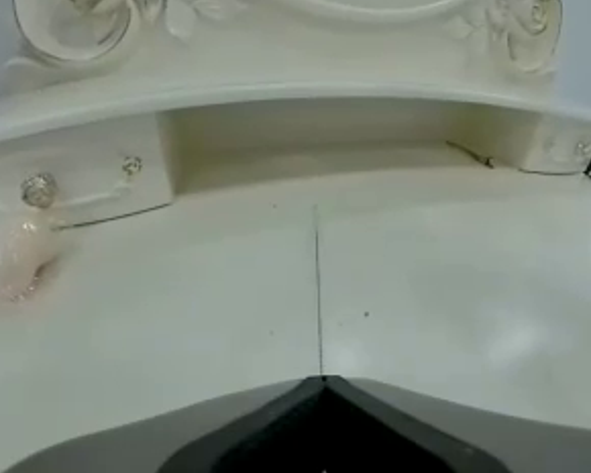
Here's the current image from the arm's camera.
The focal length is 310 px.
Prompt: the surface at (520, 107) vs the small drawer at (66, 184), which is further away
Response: The surface at (520, 107) is the farther one.

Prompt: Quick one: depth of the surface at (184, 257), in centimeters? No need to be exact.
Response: 19 centimeters from the camera.

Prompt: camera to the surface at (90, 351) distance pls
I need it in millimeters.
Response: It's 133 millimeters away.

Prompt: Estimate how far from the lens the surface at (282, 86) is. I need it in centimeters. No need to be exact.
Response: Estimated at 20 centimeters.

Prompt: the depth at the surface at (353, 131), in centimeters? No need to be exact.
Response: Approximately 34 centimeters.

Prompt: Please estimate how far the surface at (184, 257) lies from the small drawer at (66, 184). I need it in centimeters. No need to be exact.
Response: Around 11 centimeters, point to point.

